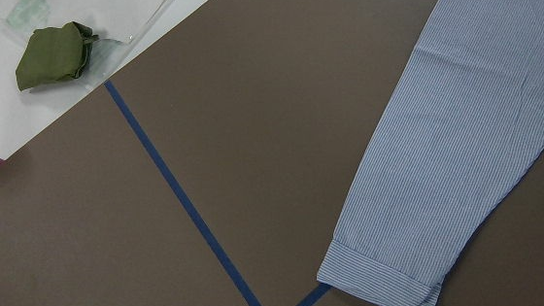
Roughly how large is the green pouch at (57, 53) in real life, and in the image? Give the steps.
Physical span ~ 12.3 cm
Edges: (20, 61), (91, 46)
Span in the image = sqrt((91 - 20)**2 + (61 - 46)**2) = 73 px
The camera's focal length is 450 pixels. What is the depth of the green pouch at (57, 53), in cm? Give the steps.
Distance = focal length * physical span / span in the image = 450 * 12.3 / 73 = 75.8 cm
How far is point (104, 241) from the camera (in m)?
0.525
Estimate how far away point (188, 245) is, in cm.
50.3
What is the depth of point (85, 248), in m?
0.527
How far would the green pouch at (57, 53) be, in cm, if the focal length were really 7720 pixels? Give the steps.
Distance = focal length * physical span / span in the image = 7720 * 12.3 / 73 = 1300.8 cm
